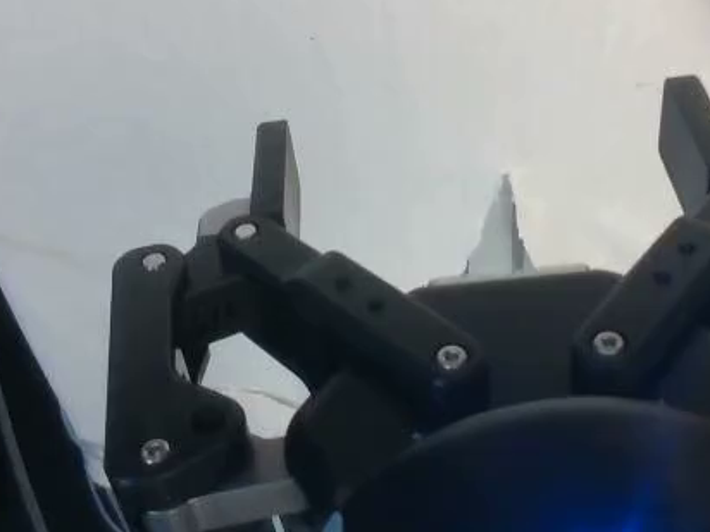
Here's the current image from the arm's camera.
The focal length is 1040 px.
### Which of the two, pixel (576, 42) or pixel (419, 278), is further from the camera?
Pixel (419, 278) is more distant.

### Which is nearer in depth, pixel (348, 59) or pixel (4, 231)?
Pixel (348, 59) is closer.

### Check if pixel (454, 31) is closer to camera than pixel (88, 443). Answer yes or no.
Yes

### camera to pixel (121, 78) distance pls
Roughly 63.5 cm.

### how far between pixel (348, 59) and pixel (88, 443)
47.5 cm or so.

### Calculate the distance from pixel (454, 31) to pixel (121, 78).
About 20.2 cm apart.

